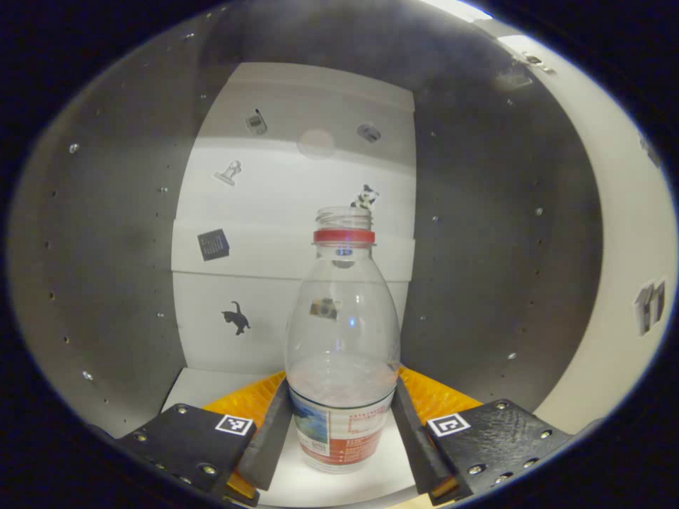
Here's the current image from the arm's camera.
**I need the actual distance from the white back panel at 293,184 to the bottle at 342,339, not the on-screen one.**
29.0 centimeters

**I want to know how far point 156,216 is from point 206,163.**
13.2 centimeters

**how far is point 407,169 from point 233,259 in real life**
34.3 centimeters

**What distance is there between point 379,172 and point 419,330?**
31.0 centimeters

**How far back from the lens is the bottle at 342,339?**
9.5 centimeters

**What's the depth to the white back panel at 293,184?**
32.3 centimeters

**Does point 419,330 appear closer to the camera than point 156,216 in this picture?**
No

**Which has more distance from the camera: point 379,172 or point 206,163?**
Point 379,172

